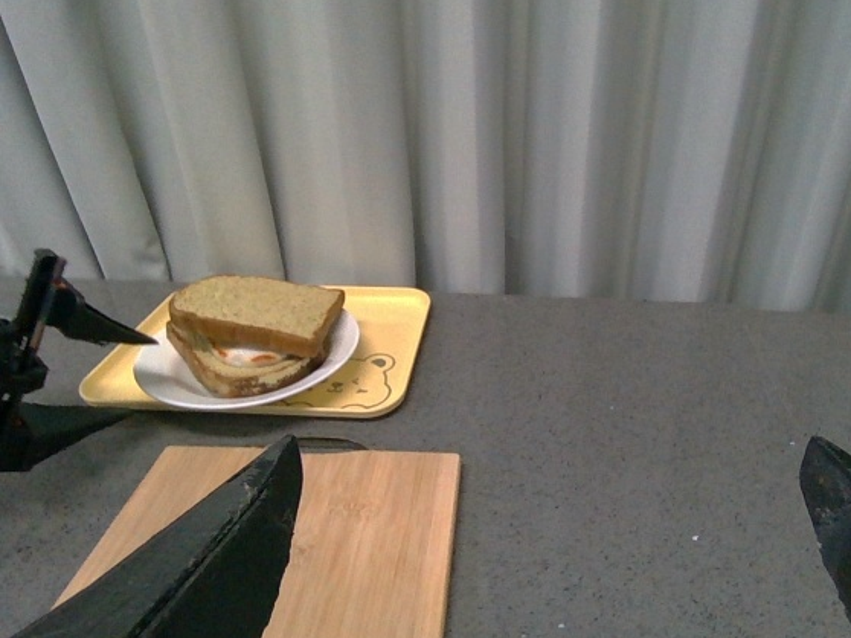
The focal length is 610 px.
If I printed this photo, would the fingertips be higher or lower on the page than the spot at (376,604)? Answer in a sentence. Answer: The fingertips are higher in the photo.
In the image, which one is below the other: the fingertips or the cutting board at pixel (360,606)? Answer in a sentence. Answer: The cutting board at pixel (360,606) appears below the fingertips in the image.
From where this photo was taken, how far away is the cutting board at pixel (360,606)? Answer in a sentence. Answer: The range from the camera to the cutting board is 36.1 cm.
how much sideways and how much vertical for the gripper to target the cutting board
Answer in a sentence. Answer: Lining the jaws up with the cutting board requires a translation of 8.5 cm left and 26.1 cm down.
